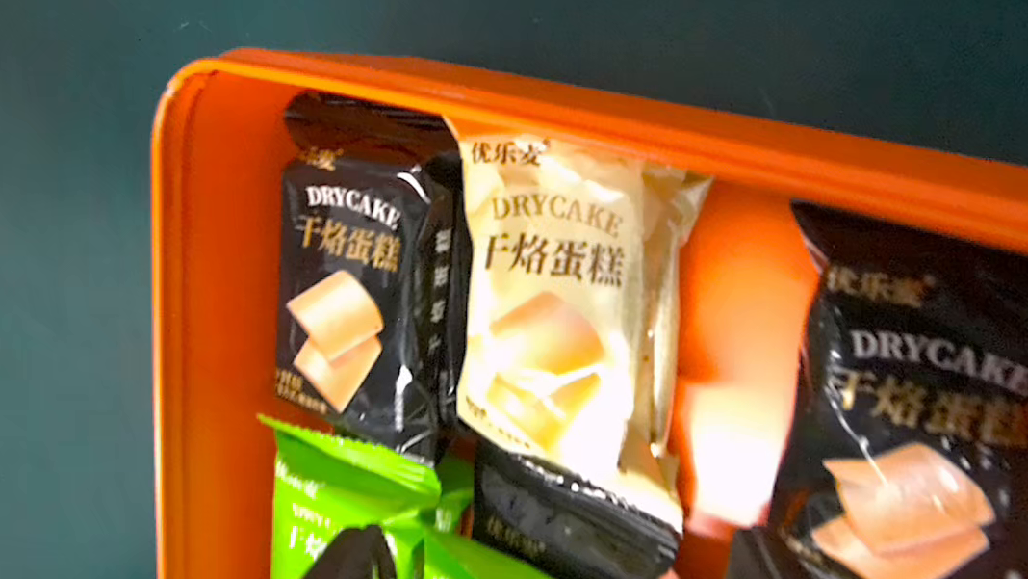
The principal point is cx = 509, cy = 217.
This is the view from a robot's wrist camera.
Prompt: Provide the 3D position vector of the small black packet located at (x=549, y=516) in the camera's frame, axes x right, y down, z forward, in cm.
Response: (0.5, 6.8, 15.4)

